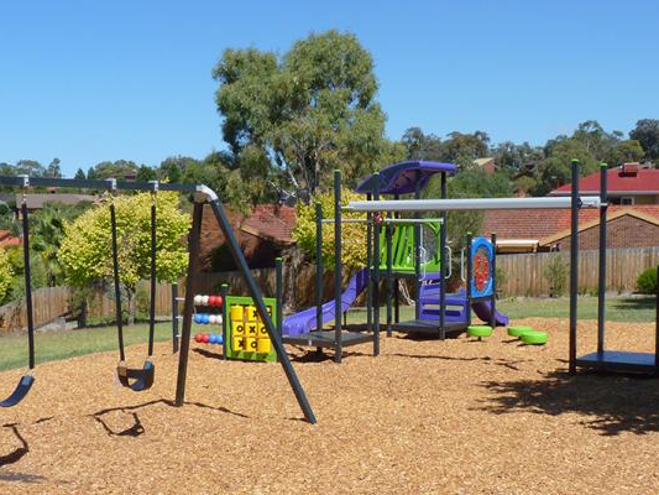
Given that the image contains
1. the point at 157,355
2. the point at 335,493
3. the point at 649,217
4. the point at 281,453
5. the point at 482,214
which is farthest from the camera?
the point at 649,217

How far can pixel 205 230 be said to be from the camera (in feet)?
131

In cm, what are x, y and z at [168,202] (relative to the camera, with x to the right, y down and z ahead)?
(-512, -144, 2794)

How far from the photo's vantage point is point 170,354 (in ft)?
40.0

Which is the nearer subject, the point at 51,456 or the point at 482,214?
the point at 51,456

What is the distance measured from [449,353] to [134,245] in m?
16.9

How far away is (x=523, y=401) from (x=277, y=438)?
108 inches

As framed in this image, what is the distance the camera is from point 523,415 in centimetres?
776

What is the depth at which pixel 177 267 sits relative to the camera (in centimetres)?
2770

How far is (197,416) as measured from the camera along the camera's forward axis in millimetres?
7937

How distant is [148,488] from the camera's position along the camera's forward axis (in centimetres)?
571

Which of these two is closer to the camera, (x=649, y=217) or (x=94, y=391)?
(x=94, y=391)

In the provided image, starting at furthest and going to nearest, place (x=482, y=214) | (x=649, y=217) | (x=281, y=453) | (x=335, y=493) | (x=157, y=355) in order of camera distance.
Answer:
1. (x=649, y=217)
2. (x=482, y=214)
3. (x=157, y=355)
4. (x=281, y=453)
5. (x=335, y=493)

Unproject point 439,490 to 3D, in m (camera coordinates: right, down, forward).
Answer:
(0.69, 1.53, 5.52)

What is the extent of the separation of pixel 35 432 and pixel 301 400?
227 cm

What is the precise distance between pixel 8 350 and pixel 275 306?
35.8ft

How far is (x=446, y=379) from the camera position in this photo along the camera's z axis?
9843 mm

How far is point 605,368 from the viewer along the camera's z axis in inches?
385

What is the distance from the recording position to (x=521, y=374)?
33.5ft

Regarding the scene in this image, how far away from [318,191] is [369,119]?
3.13 metres

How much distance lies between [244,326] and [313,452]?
16.5 feet

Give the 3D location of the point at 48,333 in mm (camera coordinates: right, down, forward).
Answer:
(-8548, 2617, 26711)

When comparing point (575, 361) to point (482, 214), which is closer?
point (575, 361)
